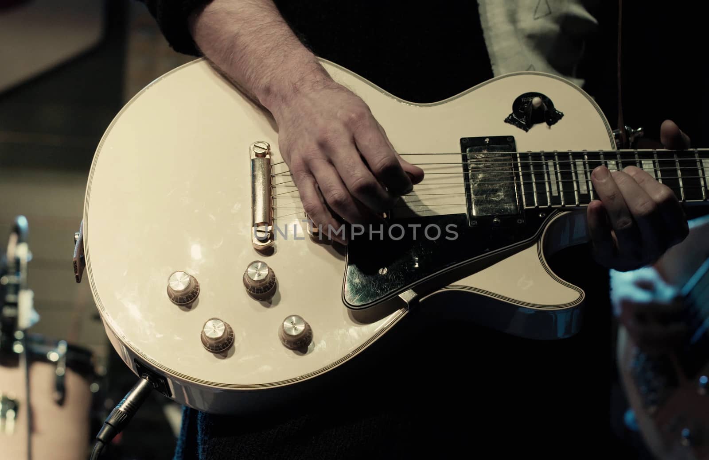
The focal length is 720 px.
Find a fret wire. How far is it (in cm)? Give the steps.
Position in the image: (521, 181)
Edge pixels: (517, 152), (523, 207)
Apparent span = √((523 − 517)² + (207 − 152)²) = 55 px
Actual span ≈ 5.6 cm
Distance = focal length × actual span / apparent span = 720 × 5.6 / 55 = 73.3 cm
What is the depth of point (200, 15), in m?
0.795
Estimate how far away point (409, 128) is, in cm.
75.5
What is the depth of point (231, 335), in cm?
66.4
